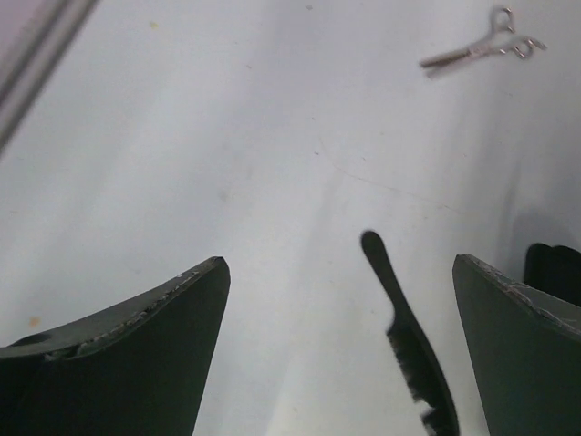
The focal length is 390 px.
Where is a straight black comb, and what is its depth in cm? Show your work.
Pixel: (425, 380)
Edge pixels: (390, 342), (421, 329)
Size in the image = √((421 − 390)² + (342 − 329)²) = 34 px
True size ≈ 3.2 cm
Distance = focal length × true size / size in the image = 390 × 3.2 / 34 = 36.7 cm
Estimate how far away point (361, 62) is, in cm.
40.2
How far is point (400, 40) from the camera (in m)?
0.418
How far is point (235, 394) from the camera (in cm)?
31.7
